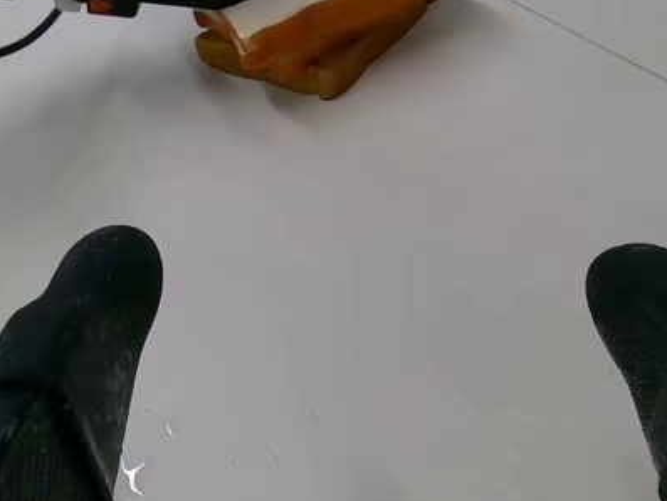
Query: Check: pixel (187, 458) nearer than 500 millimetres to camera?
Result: yes
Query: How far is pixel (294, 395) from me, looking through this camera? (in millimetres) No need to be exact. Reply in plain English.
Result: Pixel (294, 395) is at a depth of 235 millimetres.
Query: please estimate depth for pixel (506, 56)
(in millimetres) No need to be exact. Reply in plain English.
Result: In camera coordinates, pixel (506, 56) has a depth of 358 millimetres.
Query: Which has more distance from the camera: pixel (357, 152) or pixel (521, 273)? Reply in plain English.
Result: Comparing pixel (521, 273) with pixel (357, 152), the object at greater depth is pixel (357, 152).
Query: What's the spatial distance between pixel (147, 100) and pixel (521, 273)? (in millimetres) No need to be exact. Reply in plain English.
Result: Taking depth into account, pixel (147, 100) and pixel (521, 273) are 262 millimetres apart.
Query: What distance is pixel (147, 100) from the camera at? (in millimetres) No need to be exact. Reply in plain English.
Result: Pixel (147, 100) has a depth from the camera of 404 millimetres.
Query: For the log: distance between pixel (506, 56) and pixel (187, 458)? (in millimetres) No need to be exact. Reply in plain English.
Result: From pixel (506, 56) to pixel (187, 458) it is 262 millimetres.
